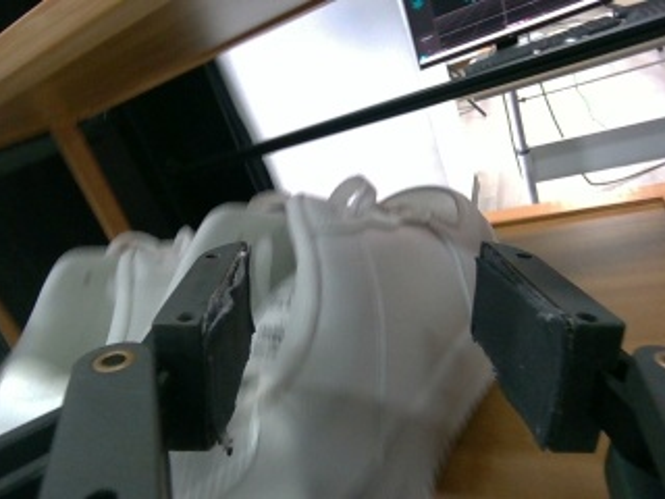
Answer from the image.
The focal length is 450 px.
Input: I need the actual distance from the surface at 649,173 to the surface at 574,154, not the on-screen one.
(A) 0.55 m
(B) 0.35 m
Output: A
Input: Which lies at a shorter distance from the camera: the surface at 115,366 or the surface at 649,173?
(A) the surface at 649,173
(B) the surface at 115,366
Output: B
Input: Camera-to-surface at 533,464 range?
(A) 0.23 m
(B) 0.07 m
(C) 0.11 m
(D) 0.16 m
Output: D
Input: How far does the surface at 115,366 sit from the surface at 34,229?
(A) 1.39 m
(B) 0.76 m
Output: A
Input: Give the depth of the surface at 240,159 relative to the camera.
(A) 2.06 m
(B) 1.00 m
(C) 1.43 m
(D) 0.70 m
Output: C
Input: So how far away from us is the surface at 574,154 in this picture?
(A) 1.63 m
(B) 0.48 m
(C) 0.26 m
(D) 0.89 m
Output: A
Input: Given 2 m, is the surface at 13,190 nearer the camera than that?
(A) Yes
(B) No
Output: A
